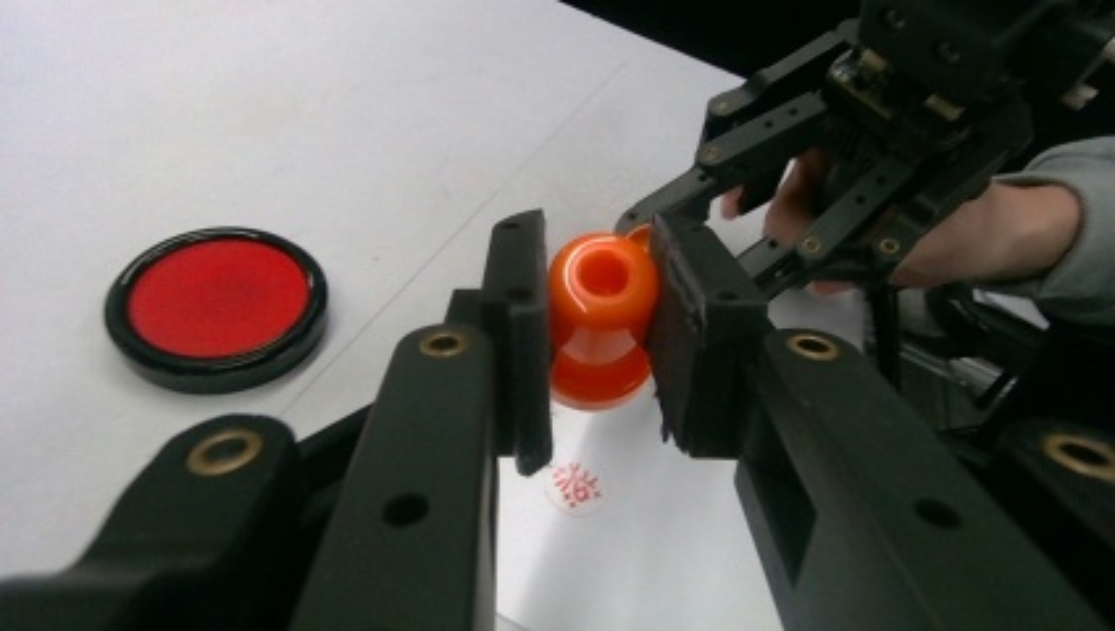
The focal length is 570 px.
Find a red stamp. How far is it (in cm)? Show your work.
Location: (574, 490)
Edge pixels: (548, 489), (600, 489)
Size in the image = 600 - 548 = 52 px
Real size ~ 1.9 cm
Distance from the camera = focal length * real size / size in the image = 570 * 1.9 / 52 = 20.8 cm
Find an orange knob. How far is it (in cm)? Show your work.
Location: (600, 269)
Edge pixels: (603, 235), (603, 406)
Size in the image = 406 - 235 = 171 px
Real size ~ 3.2 cm
Distance from the camera = focal length * real size / size in the image = 570 * 3.2 / 171 = 10.7 cm
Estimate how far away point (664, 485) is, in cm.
20.6
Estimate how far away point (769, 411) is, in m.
0.075
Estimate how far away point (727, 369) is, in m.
0.083
